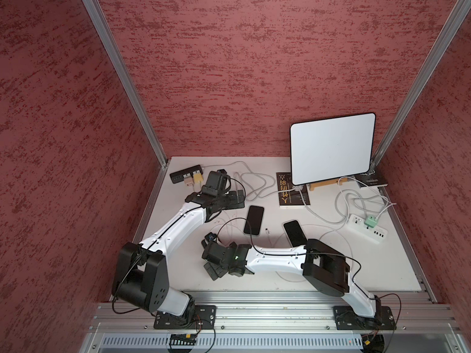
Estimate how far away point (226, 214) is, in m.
1.026
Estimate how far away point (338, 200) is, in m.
1.068
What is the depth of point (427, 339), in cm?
76.3
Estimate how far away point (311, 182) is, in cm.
106.0
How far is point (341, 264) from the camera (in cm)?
53.6
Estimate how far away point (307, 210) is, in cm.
102.9
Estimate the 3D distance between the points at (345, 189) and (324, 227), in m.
0.247
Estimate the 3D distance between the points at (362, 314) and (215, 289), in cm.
49.2
